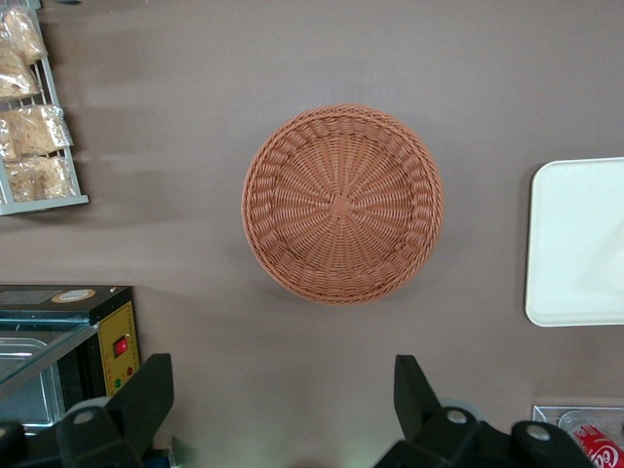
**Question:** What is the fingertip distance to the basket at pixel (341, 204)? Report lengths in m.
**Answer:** The distance separating the basket at pixel (341, 204) from the fingertips is 0.442 m.

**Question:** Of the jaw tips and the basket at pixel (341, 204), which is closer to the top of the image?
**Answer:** The basket at pixel (341, 204) is closer to the top edge than the jaw tips.

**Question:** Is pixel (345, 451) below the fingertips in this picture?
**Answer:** Yes.

